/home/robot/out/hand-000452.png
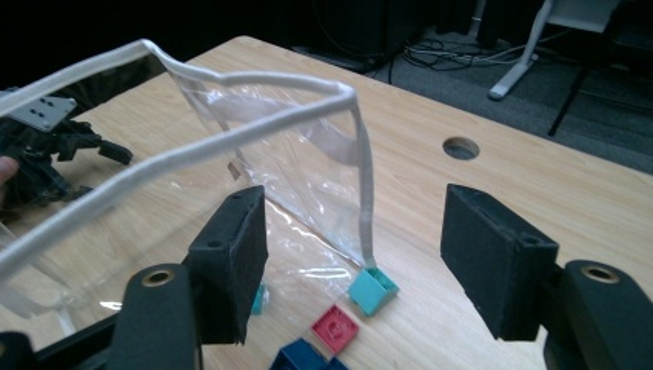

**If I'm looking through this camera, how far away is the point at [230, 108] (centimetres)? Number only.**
27.5

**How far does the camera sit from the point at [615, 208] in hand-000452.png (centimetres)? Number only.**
38.0

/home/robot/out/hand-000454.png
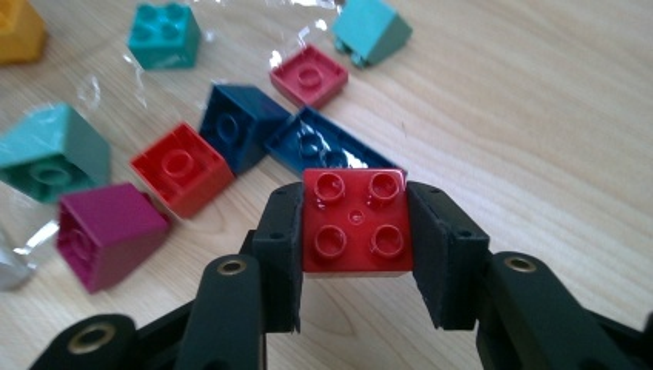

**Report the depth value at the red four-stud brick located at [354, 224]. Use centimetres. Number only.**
9.9

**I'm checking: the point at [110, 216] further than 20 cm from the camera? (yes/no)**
no

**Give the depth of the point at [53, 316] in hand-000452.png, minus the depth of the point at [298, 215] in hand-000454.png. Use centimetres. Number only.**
24.0

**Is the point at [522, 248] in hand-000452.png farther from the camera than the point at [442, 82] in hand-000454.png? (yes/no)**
no

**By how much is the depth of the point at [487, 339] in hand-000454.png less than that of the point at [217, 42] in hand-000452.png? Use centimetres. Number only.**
149.5

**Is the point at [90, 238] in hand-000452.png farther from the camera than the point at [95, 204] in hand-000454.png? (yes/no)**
yes

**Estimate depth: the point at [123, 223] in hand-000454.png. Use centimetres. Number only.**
13.8

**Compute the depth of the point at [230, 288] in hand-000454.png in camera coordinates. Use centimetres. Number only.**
6.2

